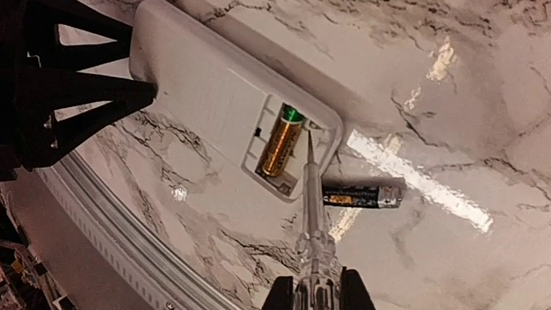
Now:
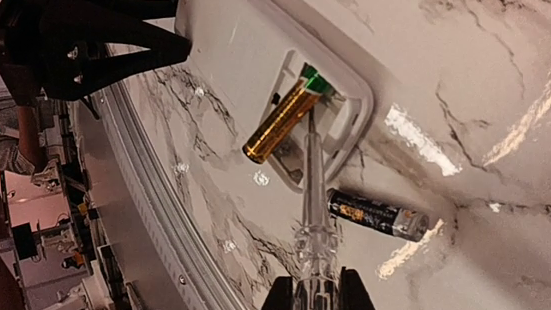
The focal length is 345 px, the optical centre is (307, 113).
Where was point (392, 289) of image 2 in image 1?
[381, 249]
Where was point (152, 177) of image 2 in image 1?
[113, 217]
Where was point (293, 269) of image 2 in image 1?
[289, 261]
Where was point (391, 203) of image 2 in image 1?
[370, 184]
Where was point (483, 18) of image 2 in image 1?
[420, 40]
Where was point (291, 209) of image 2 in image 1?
[280, 212]
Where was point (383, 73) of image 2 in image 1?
[346, 89]
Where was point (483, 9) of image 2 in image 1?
[419, 34]
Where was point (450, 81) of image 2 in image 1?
[401, 88]
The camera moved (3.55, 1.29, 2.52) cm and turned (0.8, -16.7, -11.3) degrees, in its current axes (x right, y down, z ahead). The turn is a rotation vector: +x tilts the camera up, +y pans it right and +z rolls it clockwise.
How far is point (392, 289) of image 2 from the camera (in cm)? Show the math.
Match in image 1: (381, 249)
Lens distortion: too large to triangulate
Estimated depth ≈ 12.3 cm
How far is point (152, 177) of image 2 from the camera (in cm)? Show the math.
Match in image 1: (113, 217)
Lens distortion: too large to triangulate
Estimated depth ≈ 31.2 cm
